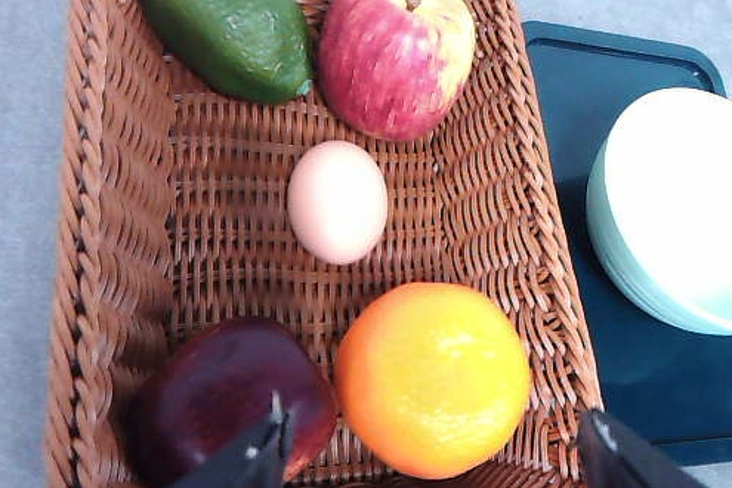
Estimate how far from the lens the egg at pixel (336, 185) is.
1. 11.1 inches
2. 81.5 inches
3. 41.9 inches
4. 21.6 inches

1

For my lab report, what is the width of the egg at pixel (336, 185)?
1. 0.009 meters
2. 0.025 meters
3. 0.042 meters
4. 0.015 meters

3

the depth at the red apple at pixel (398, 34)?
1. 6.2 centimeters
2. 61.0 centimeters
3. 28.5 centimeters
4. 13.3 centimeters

3

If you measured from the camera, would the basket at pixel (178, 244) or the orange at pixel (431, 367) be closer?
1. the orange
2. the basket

1

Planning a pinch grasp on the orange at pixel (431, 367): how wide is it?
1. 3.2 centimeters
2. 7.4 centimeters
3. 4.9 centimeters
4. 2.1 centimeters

2

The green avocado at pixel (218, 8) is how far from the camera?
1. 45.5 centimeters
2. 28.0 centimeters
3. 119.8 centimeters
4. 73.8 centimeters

2

